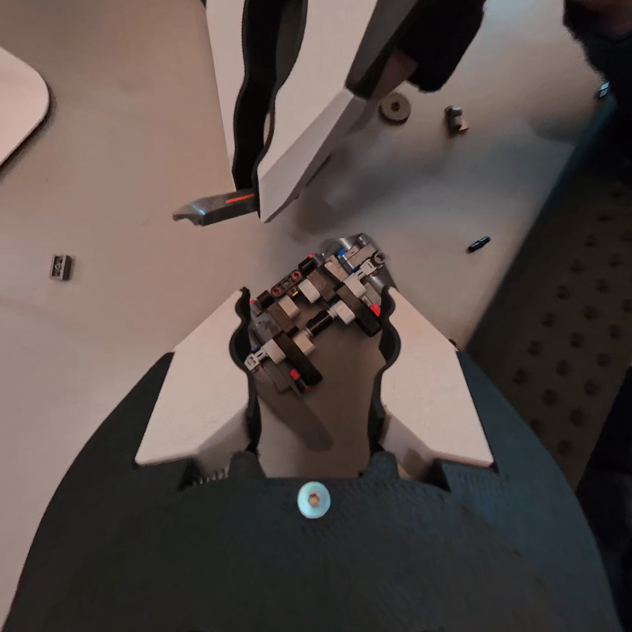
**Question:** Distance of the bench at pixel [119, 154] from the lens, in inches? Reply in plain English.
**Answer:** Seen from the camera, the bench at pixel [119, 154] lies at a depth of 7.1 in.

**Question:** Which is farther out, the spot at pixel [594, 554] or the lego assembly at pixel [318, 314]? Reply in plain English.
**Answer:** Of the two, the spot at pixel [594, 554] and the lego assembly at pixel [318, 314], the farther is the lego assembly at pixel [318, 314].

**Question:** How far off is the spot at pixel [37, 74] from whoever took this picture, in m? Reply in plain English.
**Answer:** In this image, the depth of the spot at pixel [37, 74] is roughly 0.178 m.

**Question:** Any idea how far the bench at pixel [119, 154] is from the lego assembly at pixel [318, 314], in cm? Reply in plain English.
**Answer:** The bench at pixel [119, 154] and the lego assembly at pixel [318, 314] sit about 17.4 cm from each other.

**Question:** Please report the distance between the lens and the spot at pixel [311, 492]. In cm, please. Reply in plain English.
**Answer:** From the lens, the spot at pixel [311, 492] is about 5.2 cm away.

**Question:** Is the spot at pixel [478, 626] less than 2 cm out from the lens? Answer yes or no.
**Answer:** No

